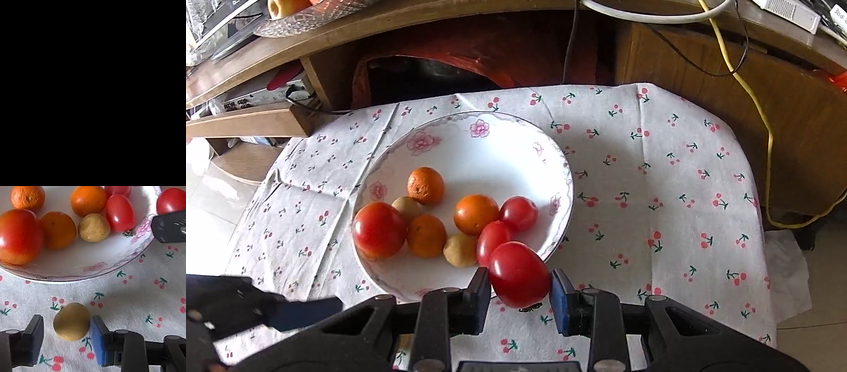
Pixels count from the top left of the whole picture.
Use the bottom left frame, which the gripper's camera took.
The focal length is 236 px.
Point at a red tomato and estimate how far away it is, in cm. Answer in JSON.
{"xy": [177, 200], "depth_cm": 13.5}
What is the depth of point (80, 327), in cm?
14.5
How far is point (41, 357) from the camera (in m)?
0.173
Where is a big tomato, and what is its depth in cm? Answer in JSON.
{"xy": [16, 237], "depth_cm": 16.3}
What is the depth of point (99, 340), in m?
0.113
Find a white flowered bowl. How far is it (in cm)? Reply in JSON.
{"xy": [55, 277], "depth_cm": 17.2}
